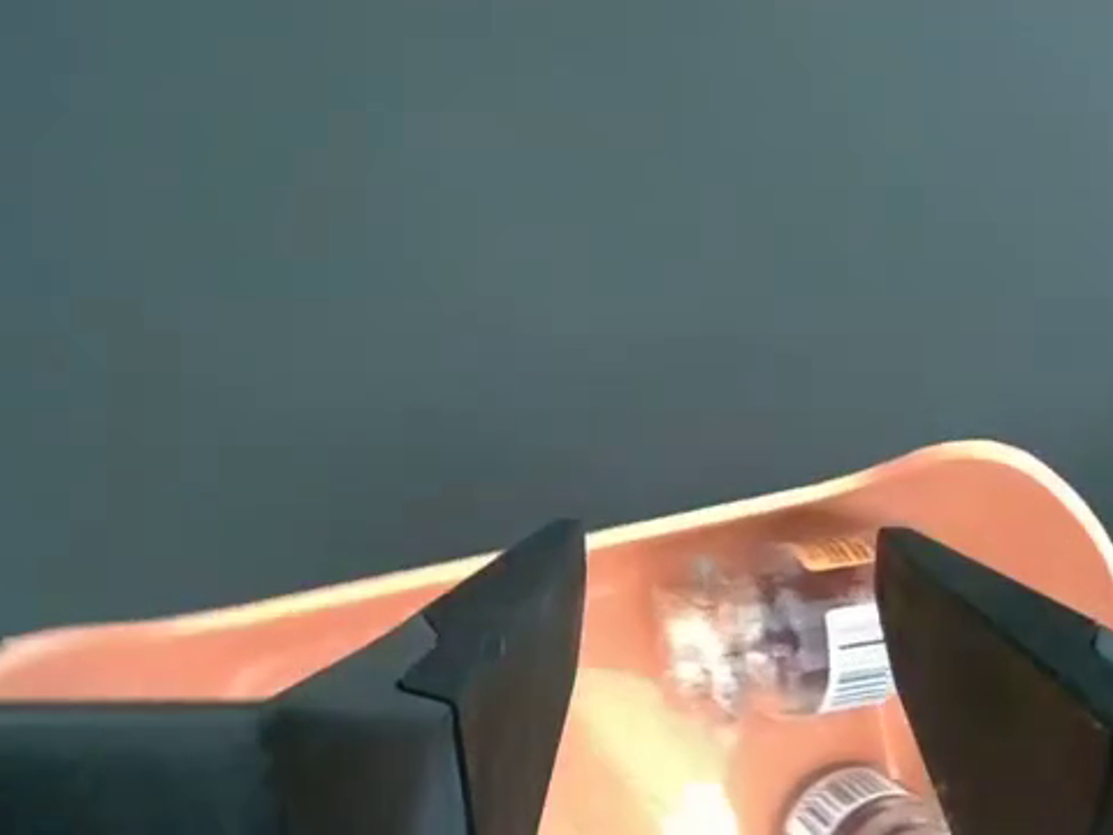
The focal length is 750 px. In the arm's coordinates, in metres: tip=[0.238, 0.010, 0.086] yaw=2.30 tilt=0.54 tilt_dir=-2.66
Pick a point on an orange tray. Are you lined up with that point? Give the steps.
Orange tray: pixel (655, 775)
Where the gripper would land: (657, 546)
Offset right in the image ≈ 0.000 m
Offset up in the image ≈ -0.058 m
Image right, in the arm's axes = (cos(yaw), sin(yaw)) = (cos(2.30), sin(2.30)) = (-0.666, 0.746)
Image up, in the arm's axes = (-sin(yaw), cos(yaw)) = (-0.746, -0.666)
Move = offset right * image right + offset up * image up = 0.000 * (-0.666, 0.746) + (-0.058) * (-0.746, -0.666) = (0.043, 0.039) m
Goal = tip + move = (0.238, 0.010) + (0.043, 0.039) = (0.281, 0.049) m
Distance to move = sqrt(0.043^2 + 0.039^2) = 0.058 m
Lined up (within 0.02 m)? 0.058 >= 0.02, so no
